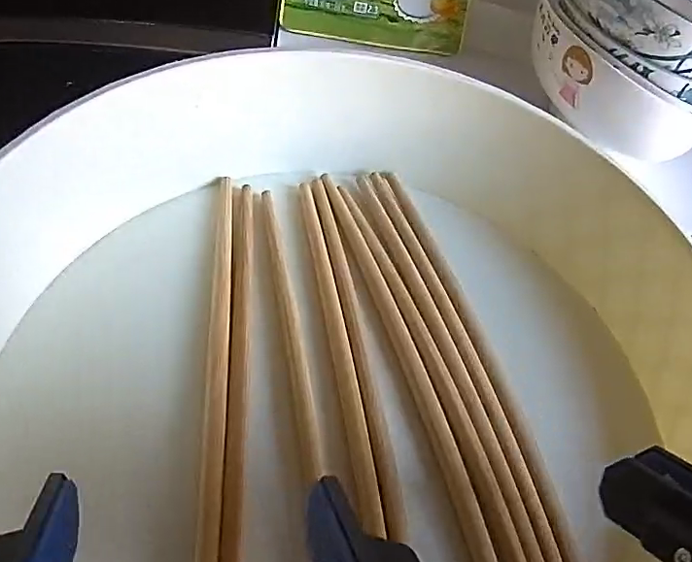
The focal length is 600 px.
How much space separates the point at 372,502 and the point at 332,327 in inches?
2.40

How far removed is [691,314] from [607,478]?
94 mm

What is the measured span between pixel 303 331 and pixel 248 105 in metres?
0.086

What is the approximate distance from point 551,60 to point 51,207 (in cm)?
29.2

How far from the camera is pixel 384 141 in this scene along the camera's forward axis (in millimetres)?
241

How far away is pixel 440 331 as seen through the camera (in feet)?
0.702

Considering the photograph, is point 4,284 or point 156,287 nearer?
point 4,284

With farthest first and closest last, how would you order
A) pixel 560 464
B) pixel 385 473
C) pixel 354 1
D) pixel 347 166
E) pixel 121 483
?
1. pixel 354 1
2. pixel 347 166
3. pixel 560 464
4. pixel 385 473
5. pixel 121 483

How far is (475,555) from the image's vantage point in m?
0.172

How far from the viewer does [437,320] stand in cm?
21.6

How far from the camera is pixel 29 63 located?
11.78 inches

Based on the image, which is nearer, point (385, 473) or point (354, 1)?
point (385, 473)

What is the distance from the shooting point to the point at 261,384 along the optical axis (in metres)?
0.188

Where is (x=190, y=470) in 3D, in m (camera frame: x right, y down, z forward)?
(-0.045, 0.056, 0.166)

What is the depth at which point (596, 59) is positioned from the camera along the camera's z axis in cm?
29.8

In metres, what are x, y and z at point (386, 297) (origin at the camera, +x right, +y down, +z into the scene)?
(0.015, 0.006, 0.216)

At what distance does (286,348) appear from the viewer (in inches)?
7.76

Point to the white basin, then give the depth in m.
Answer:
[670,291], 0.218 m
